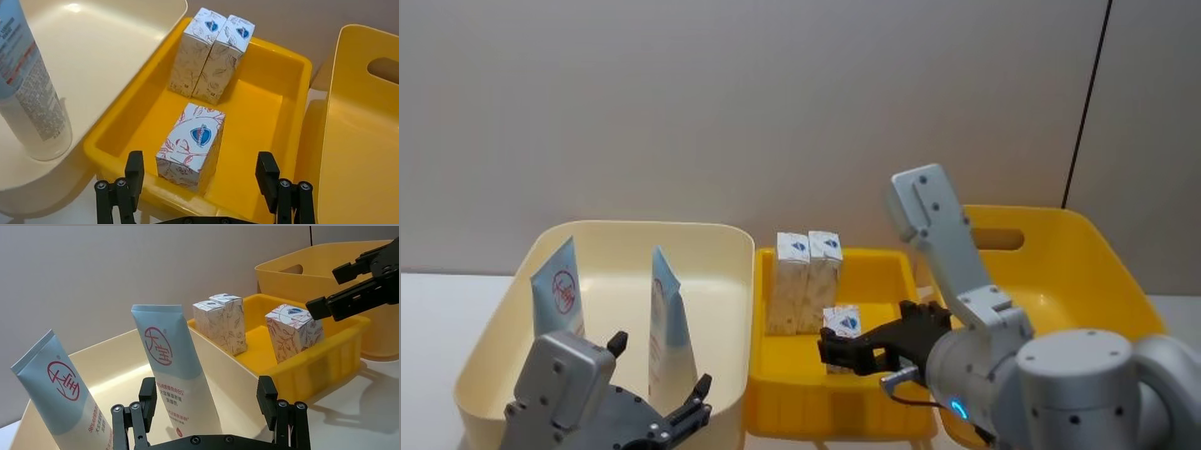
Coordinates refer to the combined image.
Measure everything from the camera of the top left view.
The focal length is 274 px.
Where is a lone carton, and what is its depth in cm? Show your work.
Pixel: (189, 147)
Edge pixels: (176, 184), (211, 109)
Size in pixels = sqrt((211 - 176)^2 + (184 - 109)^2) = 83 px
Actual size: about 6.8 cm
Distance = focal length * actual size / size in pixels = 274 * 6.8 / 83 = 22.4 cm
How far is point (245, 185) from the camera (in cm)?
30.5
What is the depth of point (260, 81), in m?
0.394
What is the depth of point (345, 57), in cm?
35.9
